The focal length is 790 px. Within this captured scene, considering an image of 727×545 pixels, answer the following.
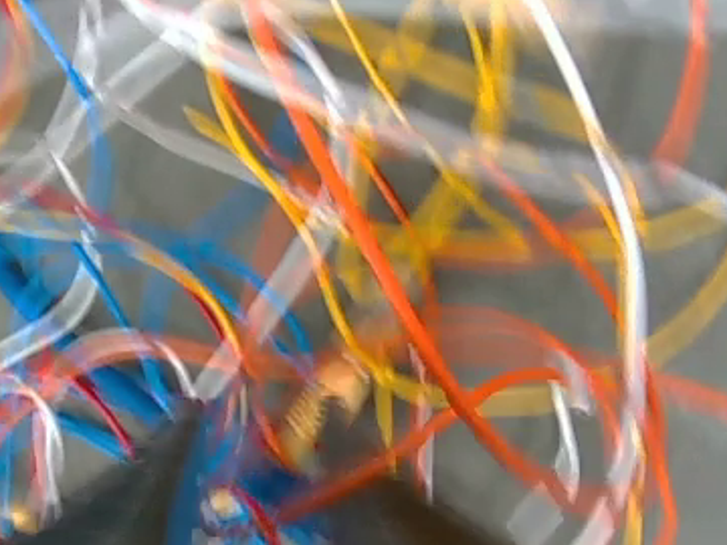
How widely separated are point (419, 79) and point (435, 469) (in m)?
0.087

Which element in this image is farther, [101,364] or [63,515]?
[101,364]

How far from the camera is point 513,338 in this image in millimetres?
175

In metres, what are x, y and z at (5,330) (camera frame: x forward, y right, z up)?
(0.196, -0.093, -0.015)

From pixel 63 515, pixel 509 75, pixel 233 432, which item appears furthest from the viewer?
pixel 233 432

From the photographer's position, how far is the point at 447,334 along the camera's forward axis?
0.578ft

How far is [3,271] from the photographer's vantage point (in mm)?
194

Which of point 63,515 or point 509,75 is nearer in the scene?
point 63,515

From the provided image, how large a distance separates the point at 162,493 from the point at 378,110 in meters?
0.100

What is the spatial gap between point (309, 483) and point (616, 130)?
10.0 centimetres

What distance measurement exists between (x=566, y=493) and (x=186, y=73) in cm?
12.6

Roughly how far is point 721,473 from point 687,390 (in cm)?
2.0

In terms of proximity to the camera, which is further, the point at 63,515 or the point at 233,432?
the point at 233,432

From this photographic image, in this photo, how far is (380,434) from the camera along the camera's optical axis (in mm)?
181

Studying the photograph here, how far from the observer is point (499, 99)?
166 millimetres

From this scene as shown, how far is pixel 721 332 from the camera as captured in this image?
0.168 metres

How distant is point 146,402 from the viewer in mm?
190

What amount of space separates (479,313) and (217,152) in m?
0.068

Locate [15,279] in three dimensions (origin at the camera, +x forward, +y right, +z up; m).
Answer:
(0.193, -0.089, -0.002)

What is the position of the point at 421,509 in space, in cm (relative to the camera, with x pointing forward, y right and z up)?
(9.3, 0.7, -2.8)

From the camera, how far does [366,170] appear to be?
172 mm

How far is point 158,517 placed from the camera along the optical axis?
0.092m

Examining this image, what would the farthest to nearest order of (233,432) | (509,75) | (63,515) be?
(233,432) > (509,75) > (63,515)
